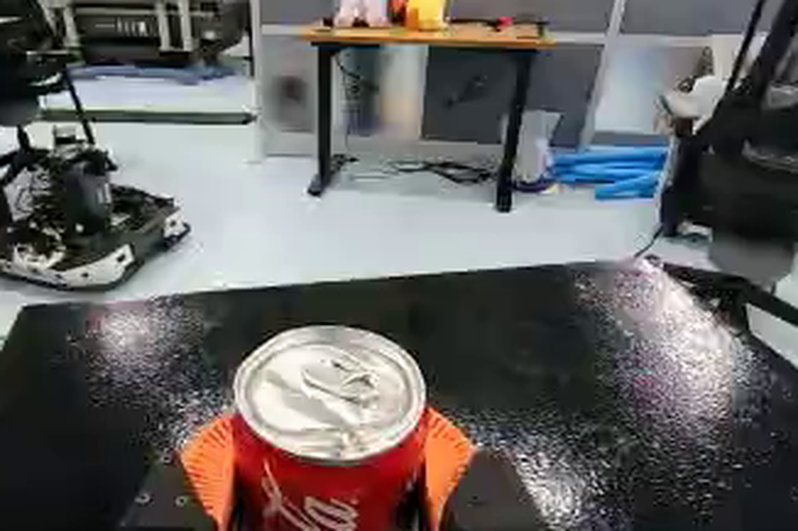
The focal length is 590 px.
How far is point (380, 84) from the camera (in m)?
2.977
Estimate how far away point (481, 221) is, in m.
2.571
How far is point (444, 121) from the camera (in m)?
2.987
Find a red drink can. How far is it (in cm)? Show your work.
Pixel: (331, 397)
Endpoints: (241, 494), (405, 494)
Span in pixels = 405 - 241 = 164 px
True span ≈ 4.5 cm
Distance from the camera = focal length · true span / span in pixels = 590 · 4.5 / 164 = 16.2 cm
